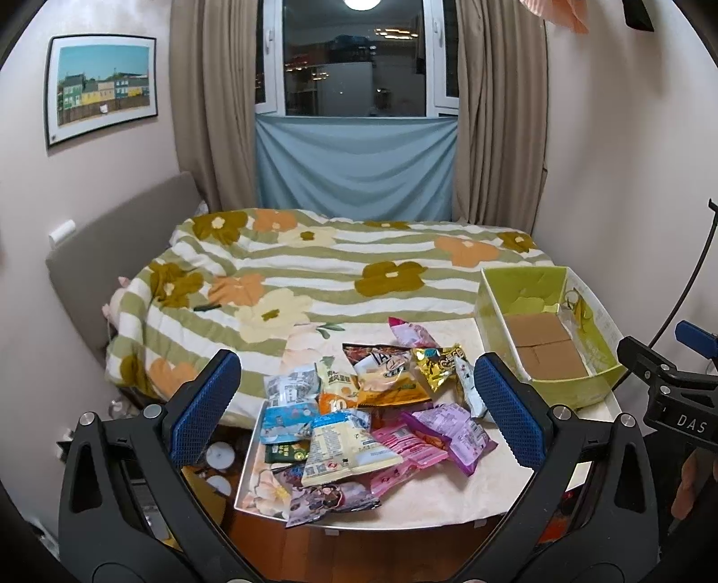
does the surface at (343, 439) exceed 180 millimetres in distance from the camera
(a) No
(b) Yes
b
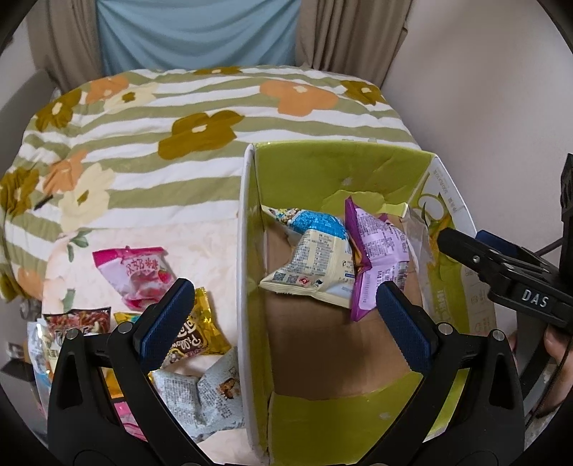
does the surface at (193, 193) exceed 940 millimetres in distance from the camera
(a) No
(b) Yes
a
